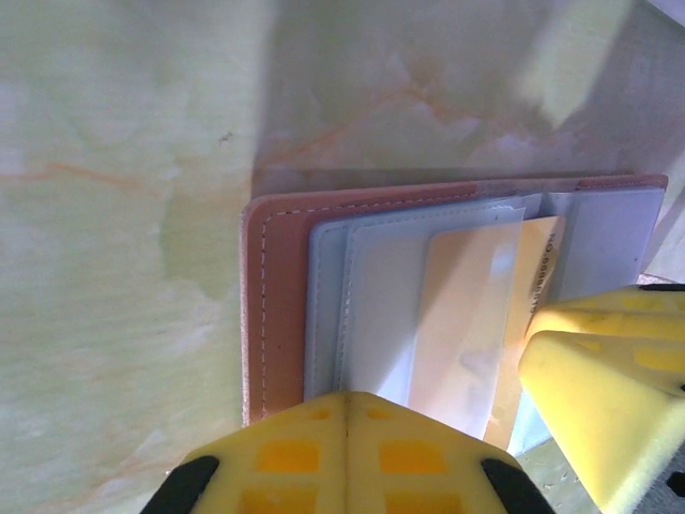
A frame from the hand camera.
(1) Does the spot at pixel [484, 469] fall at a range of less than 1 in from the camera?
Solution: no
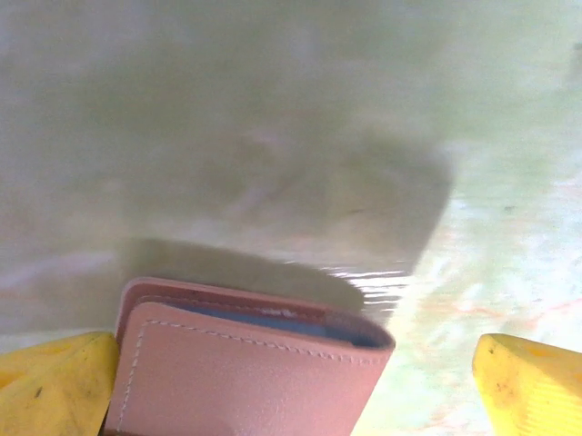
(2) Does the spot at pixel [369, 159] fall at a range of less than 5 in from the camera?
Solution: yes
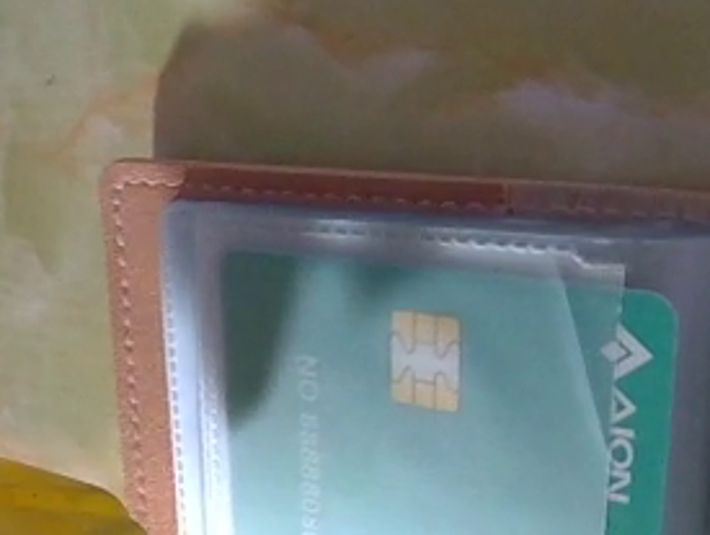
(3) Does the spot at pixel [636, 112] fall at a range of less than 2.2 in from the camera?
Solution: no
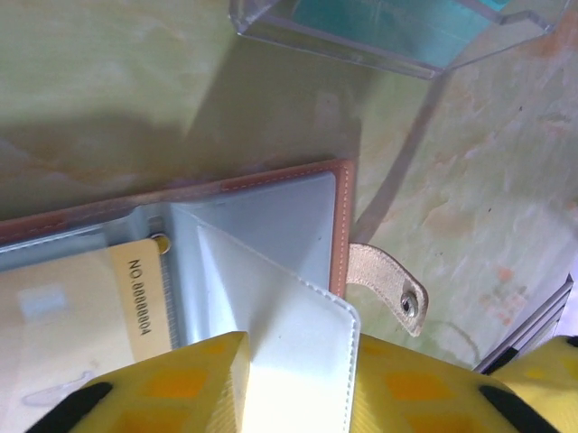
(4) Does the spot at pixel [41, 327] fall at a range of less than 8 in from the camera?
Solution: yes
